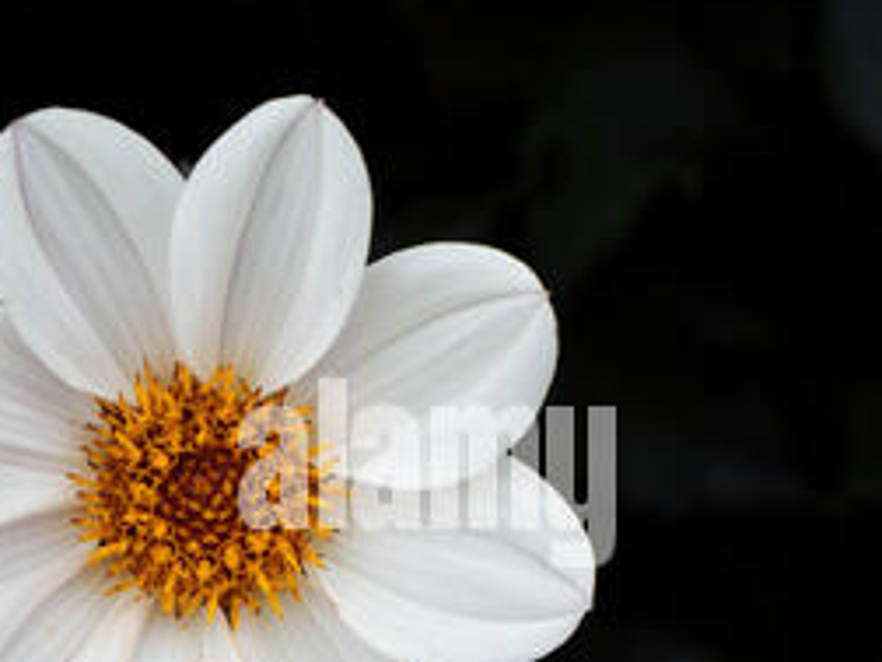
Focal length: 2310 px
camera-to-white dahlia flower distance: 26 centimetres
camera range to the flower disc florets: 25 centimetres
depth at the spot at pixel x=15, y=173: 23 centimetres
straight-line distance the spot at pixel x=15, y=173 to the white dahlia flower at pixel x=197, y=499: 4 centimetres
the spot at pixel x=838, y=579 distance from viewpoint: 35 centimetres
distance the spot at pixel x=841, y=232 to the flower disc florets at pixel x=204, y=492: 12 centimetres
the spot at pixel x=278, y=194 observed depth: 24 centimetres
